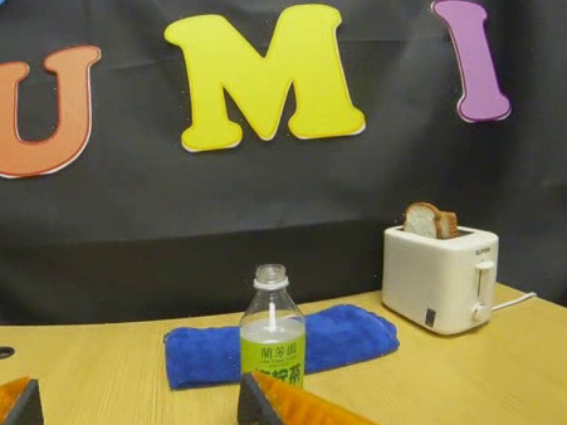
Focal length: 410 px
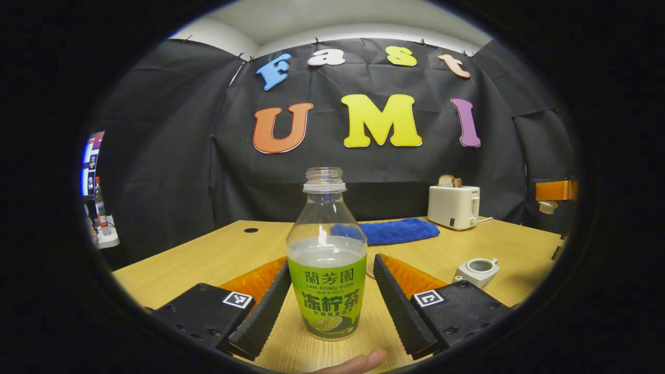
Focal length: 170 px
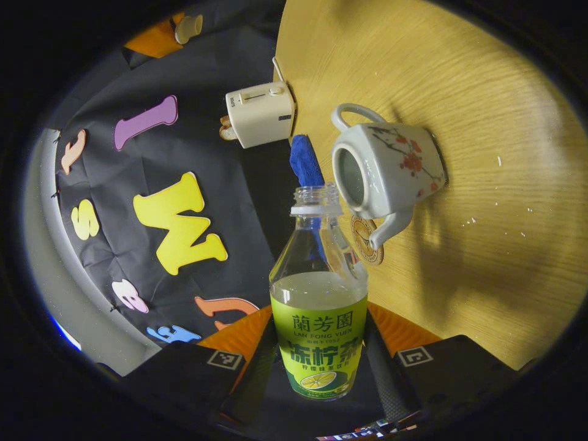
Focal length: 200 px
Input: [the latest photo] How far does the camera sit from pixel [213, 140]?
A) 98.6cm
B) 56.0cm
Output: B
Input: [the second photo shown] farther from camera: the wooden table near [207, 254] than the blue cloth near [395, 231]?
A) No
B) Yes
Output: A
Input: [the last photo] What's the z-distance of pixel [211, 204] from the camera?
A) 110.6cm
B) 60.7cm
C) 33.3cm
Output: B
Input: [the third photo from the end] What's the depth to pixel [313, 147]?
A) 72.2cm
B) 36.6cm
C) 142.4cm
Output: A
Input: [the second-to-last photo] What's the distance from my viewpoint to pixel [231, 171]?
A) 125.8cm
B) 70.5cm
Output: B
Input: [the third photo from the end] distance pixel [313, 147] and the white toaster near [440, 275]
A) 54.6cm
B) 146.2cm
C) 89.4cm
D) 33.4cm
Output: D
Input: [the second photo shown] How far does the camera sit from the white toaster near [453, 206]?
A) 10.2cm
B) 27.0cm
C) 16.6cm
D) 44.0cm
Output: D
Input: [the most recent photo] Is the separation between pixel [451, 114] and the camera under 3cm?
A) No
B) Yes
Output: A
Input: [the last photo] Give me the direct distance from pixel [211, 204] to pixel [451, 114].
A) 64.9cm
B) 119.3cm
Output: A
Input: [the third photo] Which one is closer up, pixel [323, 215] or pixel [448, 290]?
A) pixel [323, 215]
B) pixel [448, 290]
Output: A
